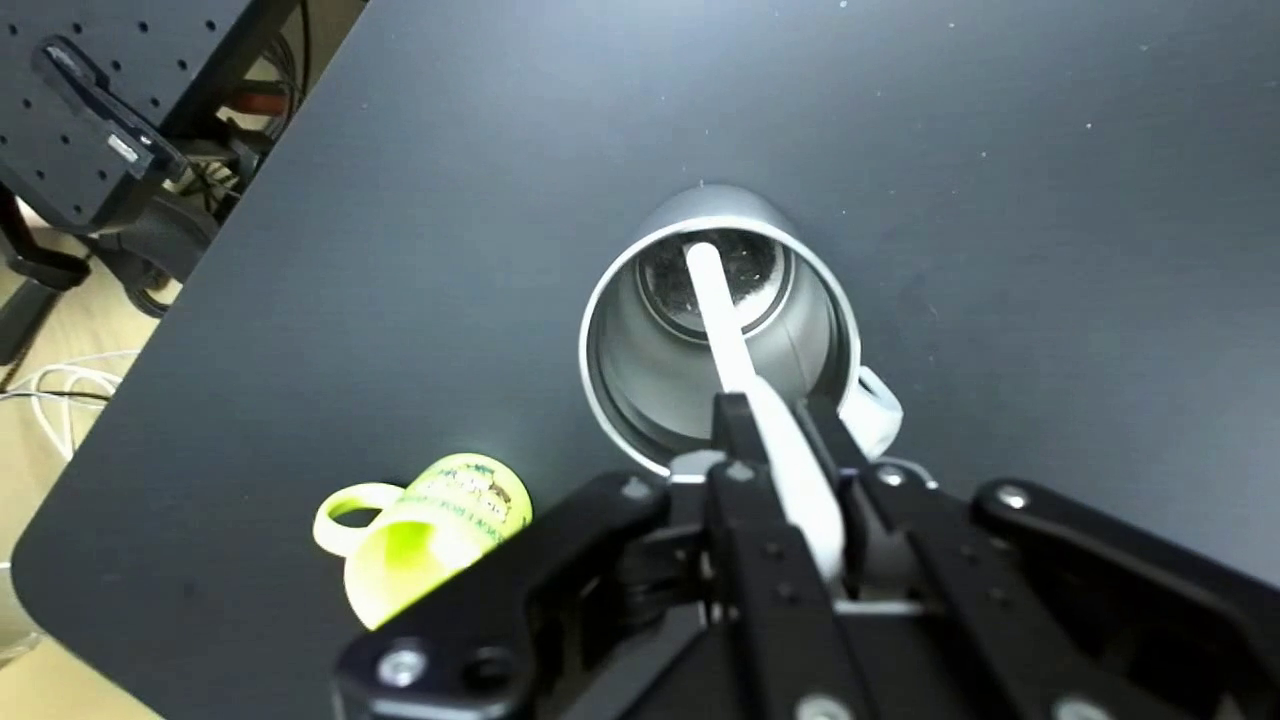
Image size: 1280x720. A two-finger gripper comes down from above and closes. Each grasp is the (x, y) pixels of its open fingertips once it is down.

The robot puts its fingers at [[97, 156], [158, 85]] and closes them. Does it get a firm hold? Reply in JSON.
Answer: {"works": true}

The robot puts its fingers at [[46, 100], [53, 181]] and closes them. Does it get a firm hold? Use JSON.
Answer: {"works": false, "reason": "misses"}

